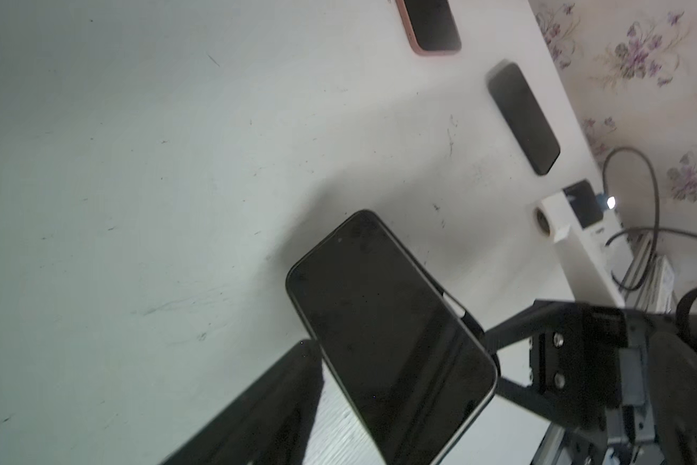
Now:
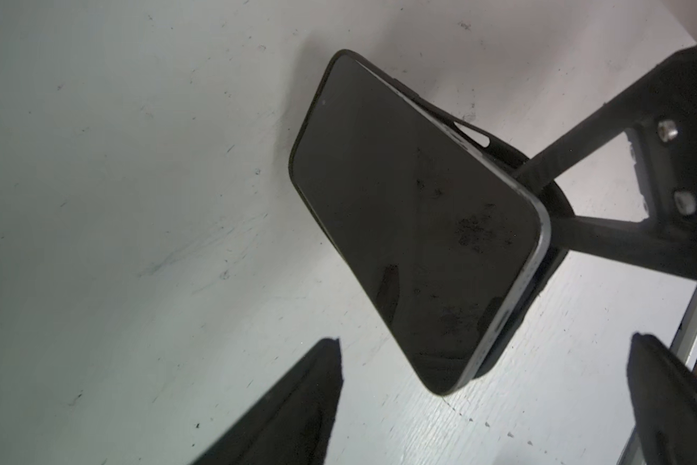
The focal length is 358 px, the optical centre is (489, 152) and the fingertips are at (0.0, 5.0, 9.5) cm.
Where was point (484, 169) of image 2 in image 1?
[465, 334]
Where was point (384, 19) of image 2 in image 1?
[391, 184]
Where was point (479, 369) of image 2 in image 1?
out of view
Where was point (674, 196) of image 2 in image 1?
[555, 375]
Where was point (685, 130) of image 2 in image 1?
[566, 342]
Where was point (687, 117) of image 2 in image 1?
[568, 336]
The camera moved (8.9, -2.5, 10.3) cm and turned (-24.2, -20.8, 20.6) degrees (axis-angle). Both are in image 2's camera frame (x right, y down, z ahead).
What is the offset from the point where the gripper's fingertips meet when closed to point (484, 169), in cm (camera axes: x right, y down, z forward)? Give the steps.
Same point in image 1: (465, 334)
Lens distortion: small
Corrected for the turn = (465, 334) rotated by (24.2, 20.8, -20.6) degrees = (630, 150)
Shift in x = 630 - 484 = 146 px
Pixels from centre = 630 - 489 = 141 px
Depth = (focal length × move right - pixels from centre × move ahead) / shift = (358 × 8.9 - 141 × 10.3) / 146 = (3186.2 - 1452.3) / 146 = 1733.9 / 146 = 11.9 cm
Right of the camera = (x - centre x) × depth / focal length = (484 - 489) × 11.9 / 358 = -0.2 cm
Down from the camera = (y - centre y) × depth / focal length = (169 - 152) × 11.9 / 358 = 0.6 cm
Offset = (right, down, depth) - fingertips = (-0.2, 0.6, 11.9) - (0.0, 5.0, 9.5) = (-0.2, -4.4, 2.4) cm
Between the fingers? no
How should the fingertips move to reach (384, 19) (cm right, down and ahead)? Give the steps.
Same point in image 1: (391, 184)
Lens distortion: small
Corrected for the turn = (391, 184) rotated by (24.2, 20.8, -20.6) degrees = (511, 41)
Shift in x = 511 - 384 = 127 px
Pixels from centre = 511 - 489 = 22 px
Depth = (focal length × move right - pixels from centre × move ahead) / shift = (358 × 8.9 - 22 × 10.3) / 127 = (3186.2 - 226.6) / 127 = 2959.6 / 127 = 23.3 cm
Right of the camera ≈ -6.9 cm
Down from the camera ≈ -8.1 cm
Offset = (right, down, depth) - fingertips = (-6.9, -8.1, 23.3) - (0.0, 5.0, 9.5) = (-6.9, -13.1, 13.8) cm
Between the fingers? no
